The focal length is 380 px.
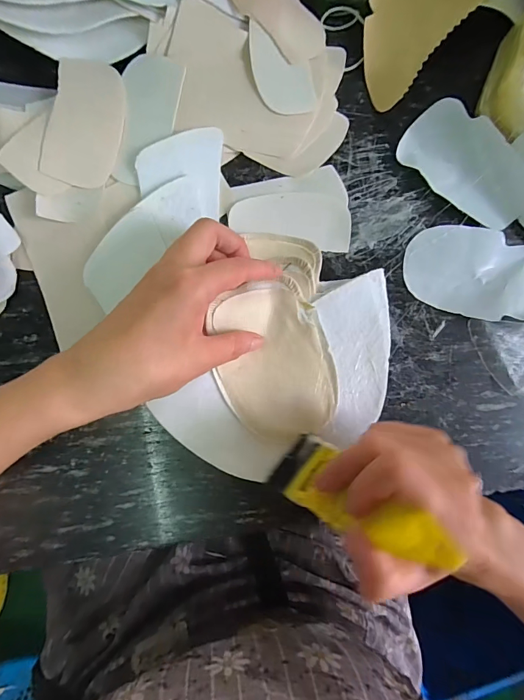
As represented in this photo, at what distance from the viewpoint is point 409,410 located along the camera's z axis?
0.288 m

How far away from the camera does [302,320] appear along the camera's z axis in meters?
0.270

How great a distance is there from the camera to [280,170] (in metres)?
0.285

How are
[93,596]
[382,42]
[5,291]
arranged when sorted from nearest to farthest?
1. [5,291]
2. [382,42]
3. [93,596]

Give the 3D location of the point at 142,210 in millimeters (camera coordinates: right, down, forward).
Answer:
(-85, -100, 265)

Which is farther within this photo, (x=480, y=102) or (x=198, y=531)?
(x=480, y=102)

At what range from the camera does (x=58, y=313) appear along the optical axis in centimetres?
26.4

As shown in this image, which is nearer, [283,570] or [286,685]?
[286,685]

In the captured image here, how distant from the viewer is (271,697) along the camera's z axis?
0.206 m

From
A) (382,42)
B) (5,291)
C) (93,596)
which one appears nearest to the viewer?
(5,291)

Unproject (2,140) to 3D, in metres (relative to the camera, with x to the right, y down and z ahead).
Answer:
(-0.171, -0.139, 0.246)

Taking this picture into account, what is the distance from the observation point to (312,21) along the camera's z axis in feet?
0.941

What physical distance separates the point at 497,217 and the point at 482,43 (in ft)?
0.510

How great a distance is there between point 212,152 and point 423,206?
0.560ft

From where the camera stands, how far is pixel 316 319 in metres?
0.269

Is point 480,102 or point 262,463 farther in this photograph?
point 480,102

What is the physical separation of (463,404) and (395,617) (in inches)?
10.42

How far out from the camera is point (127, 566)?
1.218ft

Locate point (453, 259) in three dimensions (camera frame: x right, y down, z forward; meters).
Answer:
(0.152, -0.072, 0.295)

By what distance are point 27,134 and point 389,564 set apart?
1.101 ft

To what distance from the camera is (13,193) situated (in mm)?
260

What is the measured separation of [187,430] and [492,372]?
23.7cm

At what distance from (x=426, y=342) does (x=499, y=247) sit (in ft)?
0.334
